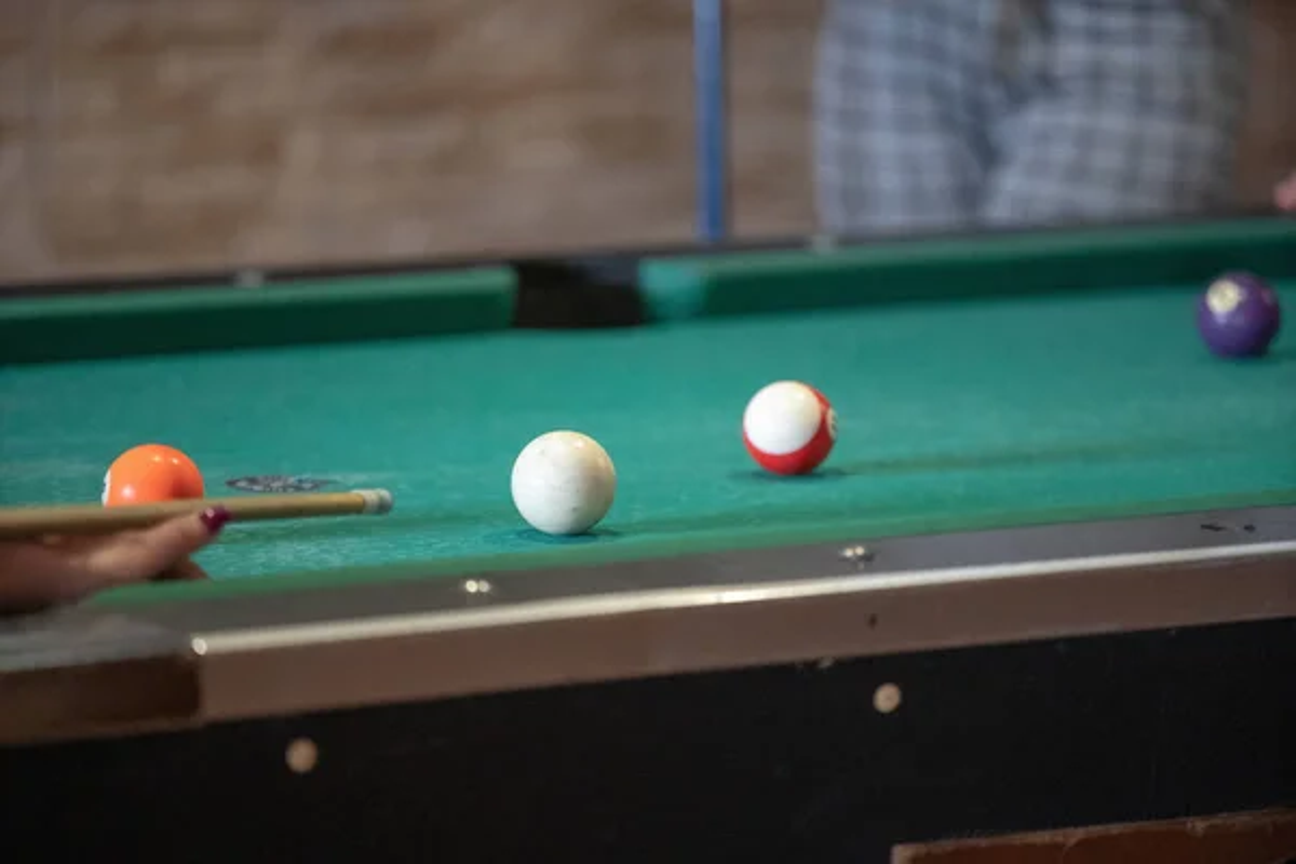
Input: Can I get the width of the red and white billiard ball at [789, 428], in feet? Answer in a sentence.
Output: Side to side, the width of the red and white billiard ball at [789, 428] is about 0.2 ft.
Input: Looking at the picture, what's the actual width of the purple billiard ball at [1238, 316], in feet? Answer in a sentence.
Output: Width-wise, the purple billiard ball at [1238, 316] comes in at 0.2 ft.
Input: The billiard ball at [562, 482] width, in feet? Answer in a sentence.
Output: The estimated width of the billiard ball at [562, 482] is 0.2 ft.
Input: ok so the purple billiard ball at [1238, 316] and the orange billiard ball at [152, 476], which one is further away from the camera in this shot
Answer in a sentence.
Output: Between the purple billiard ball at [1238, 316] and the orange billiard ball at [152, 476], the greater distance from the camera belongs to the purple billiard ball.
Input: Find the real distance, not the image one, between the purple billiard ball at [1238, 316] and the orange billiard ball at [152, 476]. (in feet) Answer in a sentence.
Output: Taking depth into account, the purple billiard ball at [1238, 316] and the orange billiard ball at [152, 476] are 2.9 ft apart.
